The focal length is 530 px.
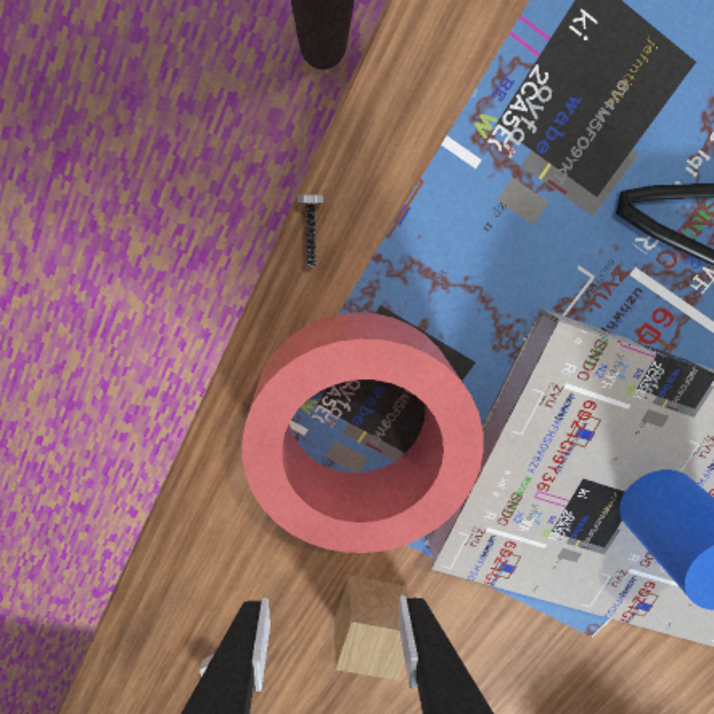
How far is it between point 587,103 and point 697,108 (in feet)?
0.164

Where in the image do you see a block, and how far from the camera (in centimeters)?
[369, 629], 29.4 centimeters

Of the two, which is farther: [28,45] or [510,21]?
[28,45]

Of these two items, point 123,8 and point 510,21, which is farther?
point 123,8

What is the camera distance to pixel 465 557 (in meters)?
0.299

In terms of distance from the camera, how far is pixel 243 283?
1.158 meters

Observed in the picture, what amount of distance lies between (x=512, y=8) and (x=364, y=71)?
0.217 feet

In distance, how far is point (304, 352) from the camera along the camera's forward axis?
0.760 ft

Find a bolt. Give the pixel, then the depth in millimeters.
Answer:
(311, 225), 254 millimeters

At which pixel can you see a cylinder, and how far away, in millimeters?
(698, 541), 240 millimeters

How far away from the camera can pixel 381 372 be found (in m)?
0.235

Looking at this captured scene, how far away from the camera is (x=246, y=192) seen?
110.1 cm

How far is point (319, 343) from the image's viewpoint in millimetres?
235

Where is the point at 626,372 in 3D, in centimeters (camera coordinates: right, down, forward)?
(13.2, 0.8, 26.9)

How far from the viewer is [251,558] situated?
320mm

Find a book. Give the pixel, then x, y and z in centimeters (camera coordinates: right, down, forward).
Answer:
[582, 465], at (11.9, 5.8, 28.4)

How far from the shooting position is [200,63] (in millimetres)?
1026

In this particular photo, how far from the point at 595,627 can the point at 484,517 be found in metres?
0.143

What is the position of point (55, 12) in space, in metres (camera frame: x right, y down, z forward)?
(-0.551, -0.626, 0.985)

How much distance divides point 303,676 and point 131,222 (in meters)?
1.001
